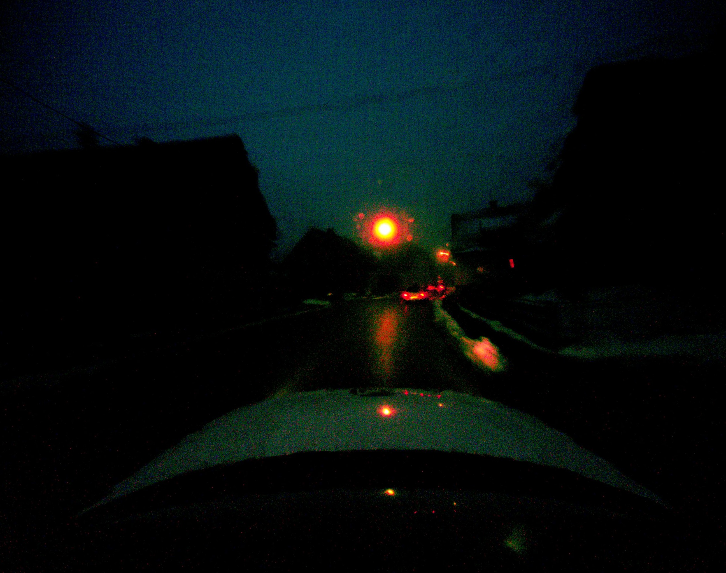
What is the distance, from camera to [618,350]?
15.9 feet

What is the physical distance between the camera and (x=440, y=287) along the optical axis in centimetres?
3268

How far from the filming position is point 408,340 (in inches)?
298

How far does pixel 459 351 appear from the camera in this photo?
5.87 metres

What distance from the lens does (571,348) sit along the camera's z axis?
514cm

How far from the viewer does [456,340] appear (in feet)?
22.2

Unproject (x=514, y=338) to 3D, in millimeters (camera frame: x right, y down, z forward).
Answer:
(3746, 1347, 6941)

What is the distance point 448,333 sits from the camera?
7936 millimetres

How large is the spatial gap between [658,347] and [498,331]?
3.40 m

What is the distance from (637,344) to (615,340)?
35cm

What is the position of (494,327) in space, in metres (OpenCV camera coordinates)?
(4.01, 1.33, 8.63)

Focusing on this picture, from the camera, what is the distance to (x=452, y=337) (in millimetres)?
7259

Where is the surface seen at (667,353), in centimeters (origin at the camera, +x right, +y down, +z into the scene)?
(525, 119, 476)

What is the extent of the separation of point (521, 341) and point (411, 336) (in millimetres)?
2979

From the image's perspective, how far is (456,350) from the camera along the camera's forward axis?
20.1ft

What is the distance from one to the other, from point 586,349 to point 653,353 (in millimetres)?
1017
